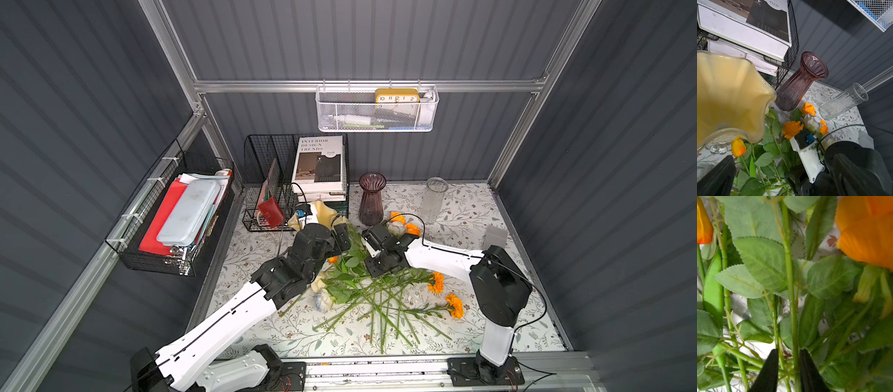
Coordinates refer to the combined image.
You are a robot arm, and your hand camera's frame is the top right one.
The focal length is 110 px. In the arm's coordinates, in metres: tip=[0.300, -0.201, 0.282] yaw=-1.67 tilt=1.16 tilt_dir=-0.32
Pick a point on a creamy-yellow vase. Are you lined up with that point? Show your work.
Creamy-yellow vase: at (708, 101)
Going straight down, the gripper lands at: (740, 176)
Gap right in the image ≈ -0.100 m
Gap up in the image ≈ 0.102 m
Image right, in the arm's axes = (cos(yaw), sin(yaw)) = (cos(-1.67), sin(-1.67)) = (-0.099, -0.995)
Image up, in the arm's axes = (-sin(yaw), cos(yaw)) = (0.995, -0.099)
Move = gap right × image right + gap up × image up = -0.100 × (-0.099, -0.995) + 0.102 × (0.995, -0.099) = (0.111, 0.089) m
Goal = tip + move = (0.300, -0.201) + (0.111, 0.089) = (0.411, -0.112) m
Length of the move = √(0.111² + 0.089²) = 0.142 m
Lined up (within 0.02 m)? 0.142 ≥ 0.02, so no
